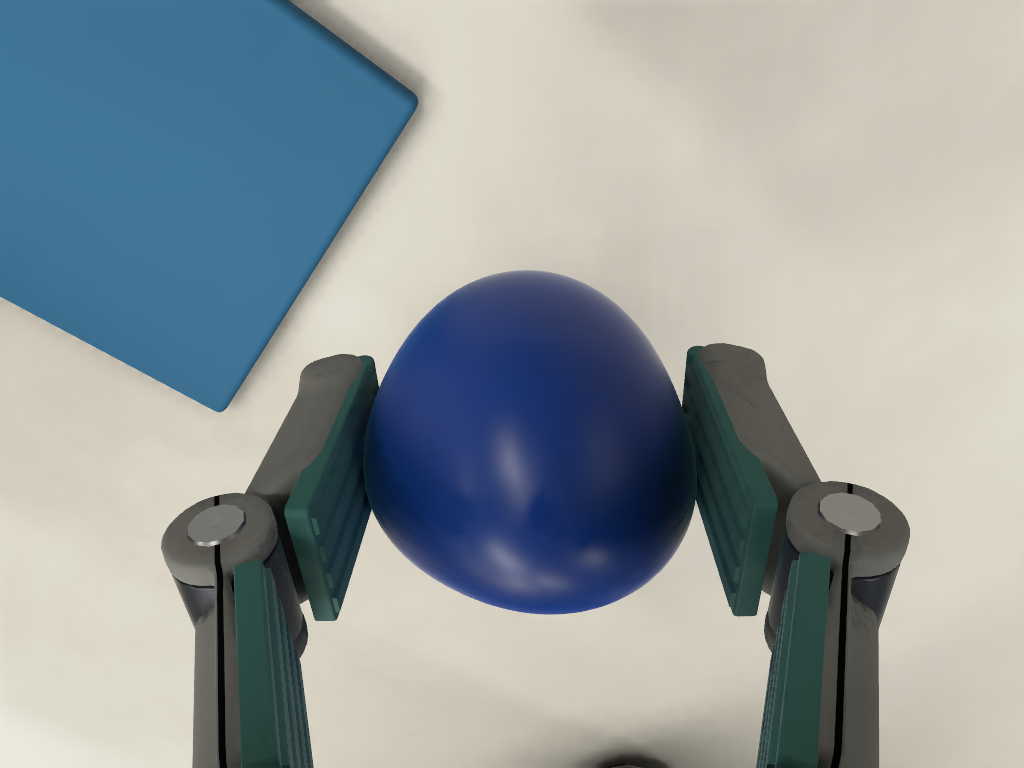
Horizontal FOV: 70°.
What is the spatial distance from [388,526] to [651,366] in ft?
0.169

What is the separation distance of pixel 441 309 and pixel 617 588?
53 mm

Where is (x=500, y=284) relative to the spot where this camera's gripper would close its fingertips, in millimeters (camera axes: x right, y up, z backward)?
(-5, 26, 17)

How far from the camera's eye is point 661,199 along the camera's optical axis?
238mm

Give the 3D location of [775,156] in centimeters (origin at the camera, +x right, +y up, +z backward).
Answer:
(8.3, 7.1, -23.0)

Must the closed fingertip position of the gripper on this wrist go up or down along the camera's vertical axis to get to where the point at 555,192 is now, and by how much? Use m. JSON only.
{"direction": "up", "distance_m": 0.072}

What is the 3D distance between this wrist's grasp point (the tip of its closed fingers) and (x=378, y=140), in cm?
12.6

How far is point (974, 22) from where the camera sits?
209 mm

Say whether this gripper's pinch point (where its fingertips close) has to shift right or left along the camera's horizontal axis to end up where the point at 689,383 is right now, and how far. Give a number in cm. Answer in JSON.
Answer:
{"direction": "right", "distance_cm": 2.9}

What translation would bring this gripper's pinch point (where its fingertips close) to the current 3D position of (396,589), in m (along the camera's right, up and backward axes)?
(-0.057, -0.085, -0.203)

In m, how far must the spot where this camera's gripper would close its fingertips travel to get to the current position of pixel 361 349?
0.149

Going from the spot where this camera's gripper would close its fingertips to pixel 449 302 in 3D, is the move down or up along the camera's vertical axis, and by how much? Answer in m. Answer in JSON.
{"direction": "up", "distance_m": 0.023}

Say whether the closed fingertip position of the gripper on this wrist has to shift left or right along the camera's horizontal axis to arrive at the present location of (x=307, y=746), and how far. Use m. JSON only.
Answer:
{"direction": "left", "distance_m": 0.030}

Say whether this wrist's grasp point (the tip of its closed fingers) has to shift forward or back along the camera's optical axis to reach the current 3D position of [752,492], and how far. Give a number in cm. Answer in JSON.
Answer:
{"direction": "back", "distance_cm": 3.3}

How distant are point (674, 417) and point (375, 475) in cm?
5.1

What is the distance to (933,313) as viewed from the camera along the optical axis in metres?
0.258

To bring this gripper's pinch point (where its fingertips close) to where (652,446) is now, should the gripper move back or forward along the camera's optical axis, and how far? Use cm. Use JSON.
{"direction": "back", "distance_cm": 2.1}

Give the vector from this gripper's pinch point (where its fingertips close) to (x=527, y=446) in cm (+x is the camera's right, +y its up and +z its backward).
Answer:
(-0.1, 0.1, 3.0)

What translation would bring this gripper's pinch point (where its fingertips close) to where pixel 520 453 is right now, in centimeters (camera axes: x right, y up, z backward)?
(-0.2, 0.0, 3.1)

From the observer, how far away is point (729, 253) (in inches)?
9.75
